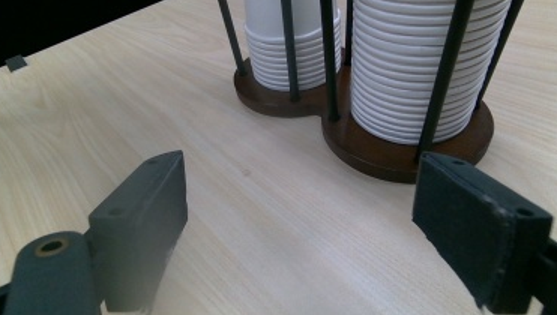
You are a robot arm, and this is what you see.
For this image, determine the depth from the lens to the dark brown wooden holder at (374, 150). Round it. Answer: roughly 20 cm
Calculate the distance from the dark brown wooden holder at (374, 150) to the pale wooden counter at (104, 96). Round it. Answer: roughly 27 cm
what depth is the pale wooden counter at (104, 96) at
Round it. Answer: roughly 32 cm
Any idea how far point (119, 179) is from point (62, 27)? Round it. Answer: roughly 71 cm
